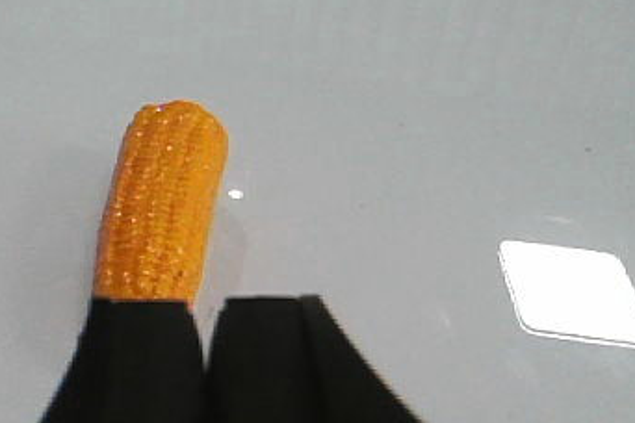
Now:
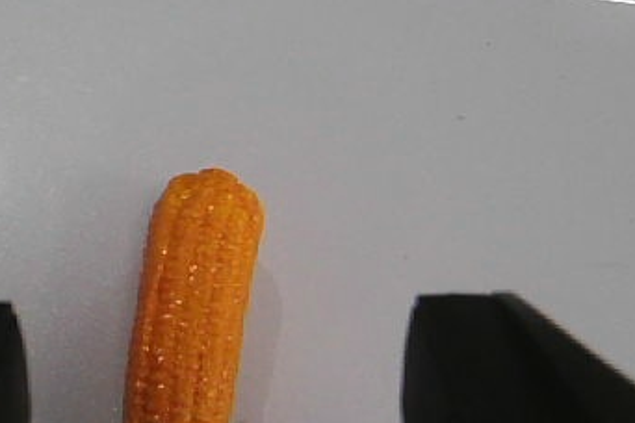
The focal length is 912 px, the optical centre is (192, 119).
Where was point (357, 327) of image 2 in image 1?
[321, 245]
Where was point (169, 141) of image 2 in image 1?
hidden
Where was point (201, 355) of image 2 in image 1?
[173, 204]
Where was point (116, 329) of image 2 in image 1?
[86, 240]
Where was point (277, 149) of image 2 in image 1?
[238, 132]
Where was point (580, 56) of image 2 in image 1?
[503, 89]
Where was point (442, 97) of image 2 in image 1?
[385, 107]
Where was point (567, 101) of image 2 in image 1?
[496, 114]
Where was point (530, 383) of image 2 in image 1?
on the gripper
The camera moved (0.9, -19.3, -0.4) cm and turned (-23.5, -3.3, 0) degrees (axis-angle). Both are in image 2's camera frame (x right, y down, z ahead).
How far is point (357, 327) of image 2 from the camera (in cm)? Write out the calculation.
In image 1: (321, 245)
Lens distortion: small
Without the rotation = (321, 245) rotated by (23.5, 3.3, 0) degrees = (380, -137)
Disparity in y = -137 − 327 = -464 px
Pixels from centre = -137 − 119 = -256 px
Depth = (focal length × move down − pixels from centre × move ahead) / disparity = (912 × (-19.3) − (-256) × (-0.4)) / (-464) = (-17601.6 − 102.4) / (-464) = -17704 / (-464) = 38.2 cm
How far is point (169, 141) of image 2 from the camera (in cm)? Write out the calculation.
In image 1: hidden, so can't triangulate
Depth ≈ 43.1 cm
